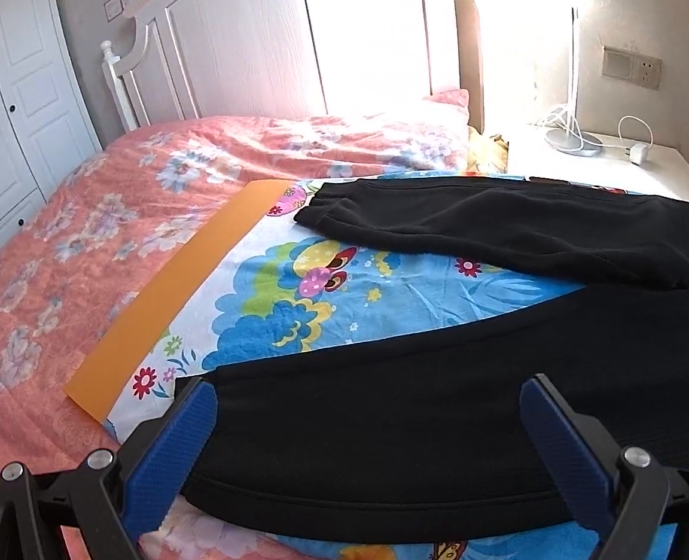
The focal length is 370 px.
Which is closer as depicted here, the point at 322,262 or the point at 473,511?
the point at 473,511

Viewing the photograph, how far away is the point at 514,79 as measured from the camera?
768 mm

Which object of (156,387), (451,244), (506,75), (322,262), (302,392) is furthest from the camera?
(506,75)

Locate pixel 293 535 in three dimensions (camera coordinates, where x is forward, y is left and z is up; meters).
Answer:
(0.252, 0.046, -0.212)

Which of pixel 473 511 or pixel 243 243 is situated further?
pixel 243 243

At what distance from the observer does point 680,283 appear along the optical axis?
0.31 metres

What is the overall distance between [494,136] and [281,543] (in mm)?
954

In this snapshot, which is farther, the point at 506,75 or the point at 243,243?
the point at 506,75

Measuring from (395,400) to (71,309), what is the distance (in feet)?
2.19

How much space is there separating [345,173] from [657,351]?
2.057 feet

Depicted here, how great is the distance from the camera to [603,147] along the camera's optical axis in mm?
697

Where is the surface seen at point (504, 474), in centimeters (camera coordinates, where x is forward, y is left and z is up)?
(24.6, -12.6, -15.7)

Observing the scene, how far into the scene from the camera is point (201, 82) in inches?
44.16

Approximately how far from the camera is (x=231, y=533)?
0.884 ft

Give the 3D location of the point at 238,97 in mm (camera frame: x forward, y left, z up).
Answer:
(1113, 371, 619)

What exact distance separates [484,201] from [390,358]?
28.8cm

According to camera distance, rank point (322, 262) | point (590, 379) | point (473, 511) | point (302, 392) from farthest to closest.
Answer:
point (322, 262) > point (302, 392) > point (590, 379) > point (473, 511)

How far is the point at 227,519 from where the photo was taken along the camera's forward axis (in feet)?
0.89

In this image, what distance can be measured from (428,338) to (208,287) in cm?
33.0

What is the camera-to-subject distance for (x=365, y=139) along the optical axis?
30.70 inches

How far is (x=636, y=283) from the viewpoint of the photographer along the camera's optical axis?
1.093 ft

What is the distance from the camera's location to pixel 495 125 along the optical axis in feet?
2.80

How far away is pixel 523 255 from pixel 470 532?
0.33 m
